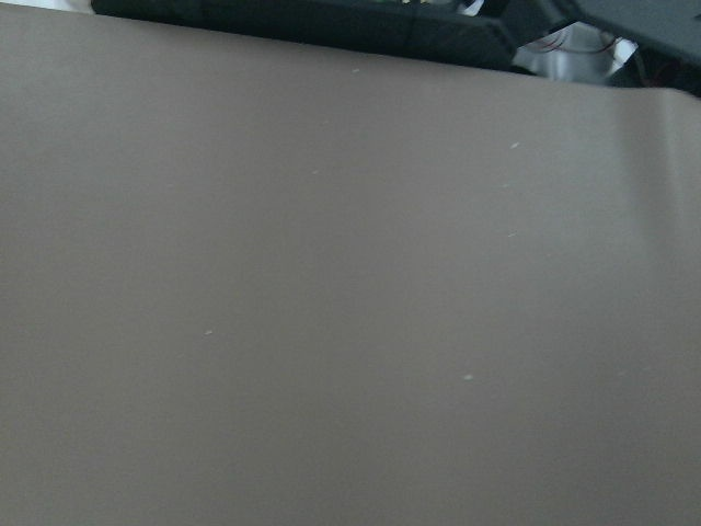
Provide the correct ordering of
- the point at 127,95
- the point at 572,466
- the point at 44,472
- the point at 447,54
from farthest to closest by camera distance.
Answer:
the point at 447,54 → the point at 127,95 → the point at 572,466 → the point at 44,472

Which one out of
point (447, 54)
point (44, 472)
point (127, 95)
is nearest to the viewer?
point (44, 472)

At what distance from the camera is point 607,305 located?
1.477ft

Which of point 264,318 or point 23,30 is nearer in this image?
point 264,318

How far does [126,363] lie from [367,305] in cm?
19.5

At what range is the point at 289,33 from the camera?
1.553 feet

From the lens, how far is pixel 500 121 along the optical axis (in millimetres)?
479

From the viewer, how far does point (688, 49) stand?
48.1 centimetres

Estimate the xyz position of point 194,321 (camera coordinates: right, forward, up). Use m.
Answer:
(-0.125, 0.407, -0.044)

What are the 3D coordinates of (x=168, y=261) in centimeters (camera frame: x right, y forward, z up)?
(-14.9, 41.5, 0.4)

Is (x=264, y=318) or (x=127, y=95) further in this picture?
(x=127, y=95)

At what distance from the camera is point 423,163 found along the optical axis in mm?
460

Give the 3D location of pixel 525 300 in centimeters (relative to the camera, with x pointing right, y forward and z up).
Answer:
(15.1, 44.2, -3.0)

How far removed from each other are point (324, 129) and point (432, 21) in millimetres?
141

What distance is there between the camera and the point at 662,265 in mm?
465

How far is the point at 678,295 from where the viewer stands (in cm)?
46.1

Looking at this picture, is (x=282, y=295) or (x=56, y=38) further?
(x=56, y=38)

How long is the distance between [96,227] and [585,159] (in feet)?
1.44

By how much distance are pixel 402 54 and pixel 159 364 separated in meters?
0.36

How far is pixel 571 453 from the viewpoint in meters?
0.42

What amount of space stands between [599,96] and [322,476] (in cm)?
43.6

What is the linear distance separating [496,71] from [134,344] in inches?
16.05

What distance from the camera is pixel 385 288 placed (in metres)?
0.43
